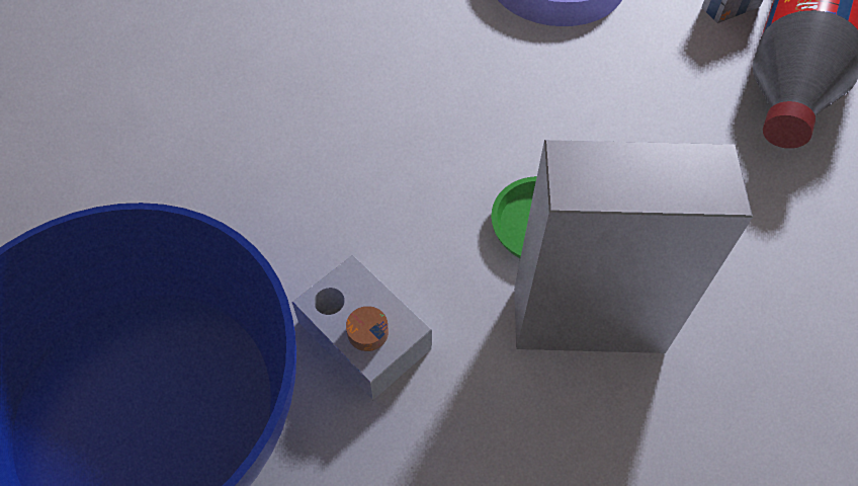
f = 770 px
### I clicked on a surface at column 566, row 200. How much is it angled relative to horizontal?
around 0 deg

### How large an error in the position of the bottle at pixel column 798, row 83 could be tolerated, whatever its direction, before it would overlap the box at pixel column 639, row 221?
around 134 mm

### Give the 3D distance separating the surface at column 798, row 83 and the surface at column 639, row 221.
around 243 mm

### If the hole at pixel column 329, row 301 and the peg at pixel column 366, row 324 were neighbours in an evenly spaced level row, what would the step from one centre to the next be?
around 31 mm

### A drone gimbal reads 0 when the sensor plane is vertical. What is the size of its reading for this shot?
around 58 deg

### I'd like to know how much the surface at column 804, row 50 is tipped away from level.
around 32 deg

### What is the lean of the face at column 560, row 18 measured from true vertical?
around 0 deg

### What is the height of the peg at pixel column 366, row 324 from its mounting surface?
around 10 mm

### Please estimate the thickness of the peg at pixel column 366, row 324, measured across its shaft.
around 23 mm

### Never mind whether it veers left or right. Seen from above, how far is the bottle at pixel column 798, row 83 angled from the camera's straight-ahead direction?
around 24 deg

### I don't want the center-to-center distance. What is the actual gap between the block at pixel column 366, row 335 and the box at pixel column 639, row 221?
around 50 mm

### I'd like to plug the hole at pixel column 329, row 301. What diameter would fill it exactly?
around 18 mm

